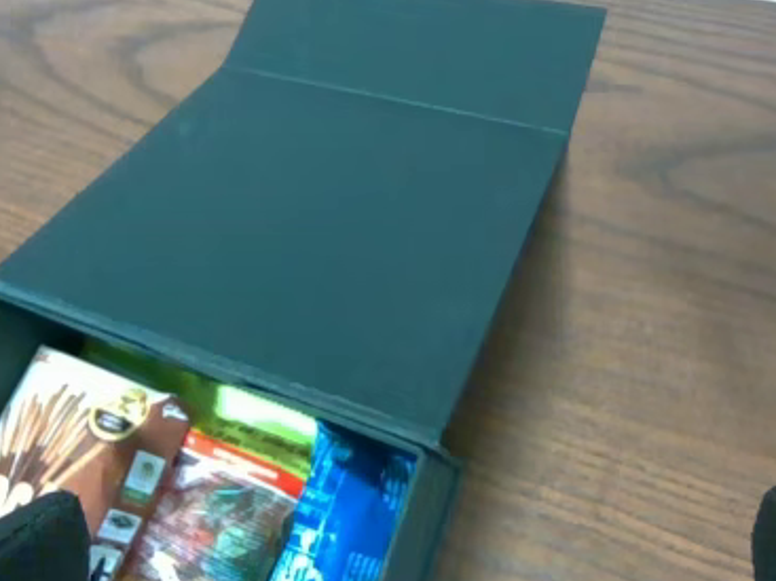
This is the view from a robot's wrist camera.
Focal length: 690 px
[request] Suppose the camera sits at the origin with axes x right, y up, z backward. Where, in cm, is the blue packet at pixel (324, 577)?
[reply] -3.2, -10.8, -25.8
